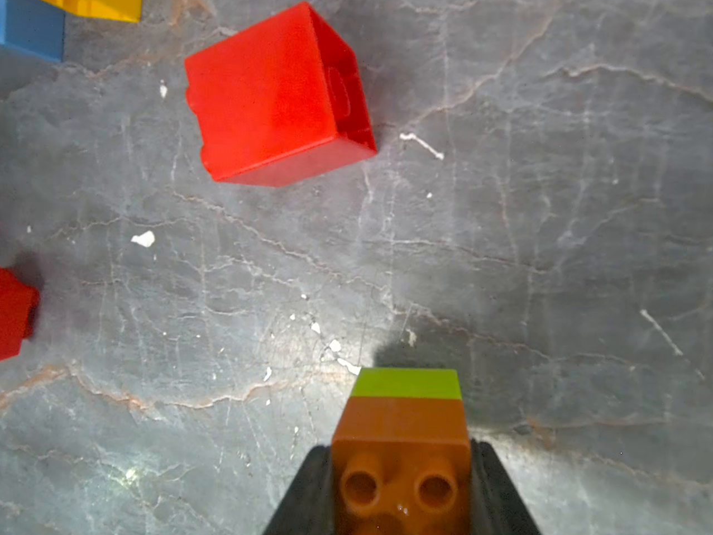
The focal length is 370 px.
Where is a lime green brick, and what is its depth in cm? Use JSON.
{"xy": [407, 386], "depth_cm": 10.7}
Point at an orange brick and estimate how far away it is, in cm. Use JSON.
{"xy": [402, 496], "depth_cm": 8.2}
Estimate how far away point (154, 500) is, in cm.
16.2
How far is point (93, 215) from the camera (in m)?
0.16
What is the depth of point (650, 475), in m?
0.11
